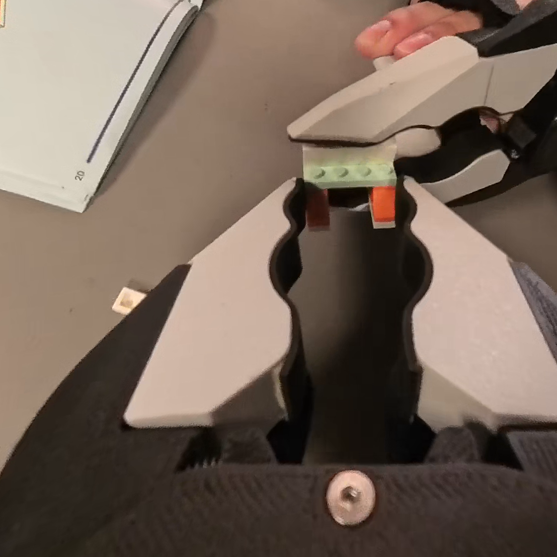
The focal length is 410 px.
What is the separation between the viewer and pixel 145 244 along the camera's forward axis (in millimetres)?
170

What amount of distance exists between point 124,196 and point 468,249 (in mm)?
137

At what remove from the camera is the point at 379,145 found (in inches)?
5.06

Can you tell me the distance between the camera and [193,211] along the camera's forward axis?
0.178 meters

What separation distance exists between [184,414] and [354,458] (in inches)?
4.45

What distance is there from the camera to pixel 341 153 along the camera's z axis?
132mm

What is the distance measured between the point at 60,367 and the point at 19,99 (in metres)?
0.104

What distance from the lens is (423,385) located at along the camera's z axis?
71 millimetres

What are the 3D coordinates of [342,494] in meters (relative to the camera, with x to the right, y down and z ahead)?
(0.009, 0.027, 0.055)

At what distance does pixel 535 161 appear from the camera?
164 millimetres

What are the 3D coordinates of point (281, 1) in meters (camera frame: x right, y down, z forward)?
(0.002, -0.169, 0.228)

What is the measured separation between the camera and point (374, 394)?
0.172 meters

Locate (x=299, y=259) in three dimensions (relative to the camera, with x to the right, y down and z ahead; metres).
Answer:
(0.007, -0.006, 0.118)

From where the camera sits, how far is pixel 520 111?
15.5 centimetres

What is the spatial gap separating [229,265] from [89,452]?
43 millimetres

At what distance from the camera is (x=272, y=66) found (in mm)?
212
